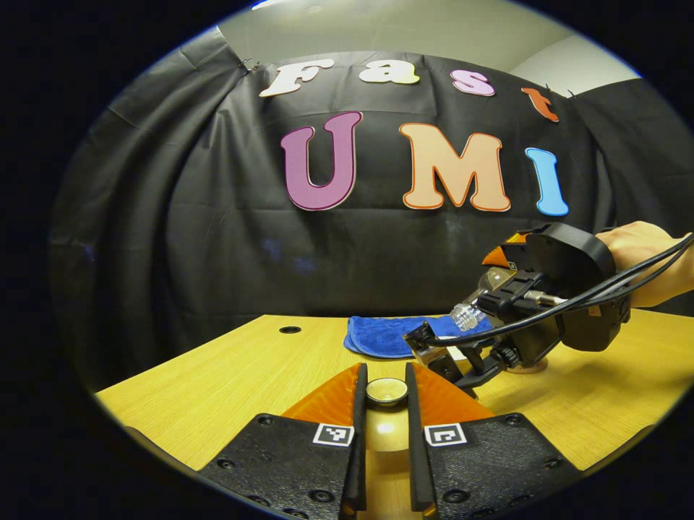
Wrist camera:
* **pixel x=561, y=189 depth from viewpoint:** 0.501 meters
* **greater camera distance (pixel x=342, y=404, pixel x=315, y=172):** pixel x=315, y=172
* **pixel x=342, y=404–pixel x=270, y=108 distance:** 0.882 meters
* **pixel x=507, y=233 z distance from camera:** 0.543 meters
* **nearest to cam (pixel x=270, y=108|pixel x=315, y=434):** pixel x=315, y=434
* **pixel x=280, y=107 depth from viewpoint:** 0.603 meters
